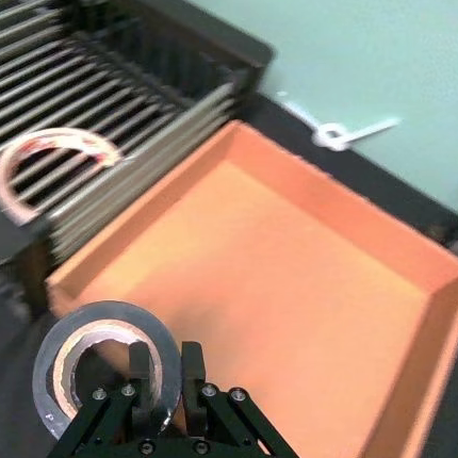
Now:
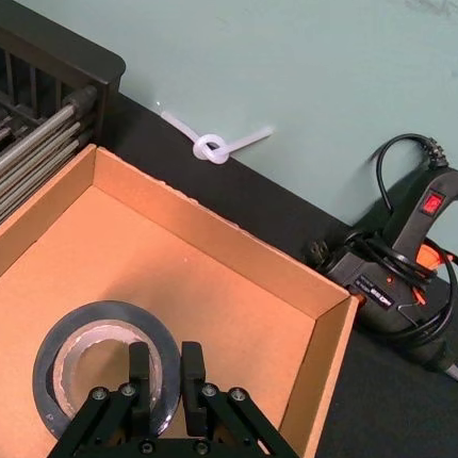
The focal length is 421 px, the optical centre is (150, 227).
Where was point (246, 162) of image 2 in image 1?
[364, 151]
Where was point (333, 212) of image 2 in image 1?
[449, 203]
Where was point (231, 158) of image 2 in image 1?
[350, 146]
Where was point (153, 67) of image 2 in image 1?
[285, 60]
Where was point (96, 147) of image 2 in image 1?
[239, 123]
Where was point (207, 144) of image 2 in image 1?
[328, 132]
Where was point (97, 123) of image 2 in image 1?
[243, 102]
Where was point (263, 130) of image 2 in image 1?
[386, 121]
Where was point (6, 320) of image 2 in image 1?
[158, 256]
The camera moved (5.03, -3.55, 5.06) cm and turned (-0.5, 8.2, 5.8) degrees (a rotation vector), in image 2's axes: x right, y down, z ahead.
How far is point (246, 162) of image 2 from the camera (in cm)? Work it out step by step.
Same point in image 1: (364, 151)
Lens distortion: small
With the camera's turn undone = (364, 151) rotated by (0.5, -8.2, -5.8) degrees = (285, 135)
Parallax in x = 285 - 246 = 39 px
Pixels from centre = 285 - 150 = 135 px
Depth = (focal length × move right - pixels from centre × move ahead) / parallax = (421 × 5.03 - 135 × 5.06) / 39 = (2117.63 - 683.1) / 39 = 1434.53 / 39 = 36.8 cm
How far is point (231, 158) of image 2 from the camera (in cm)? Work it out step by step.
Same point in image 1: (350, 146)
Lens distortion: small
With the camera's turn undone = (350, 146) rotated by (0.5, -8.2, -5.8) degrees = (272, 131)
Parallax in x = 272 - 231 = 41 px
Pixels from centre = 272 - 150 = 122 px
Depth = (focal length × move right - pixels from centre × move ahead) / parallax = (421 × 5.03 - 122 × 5.06) / 41 = (2117.63 - 617.32) / 41 = 1500.31 / 41 = 36.6 cm
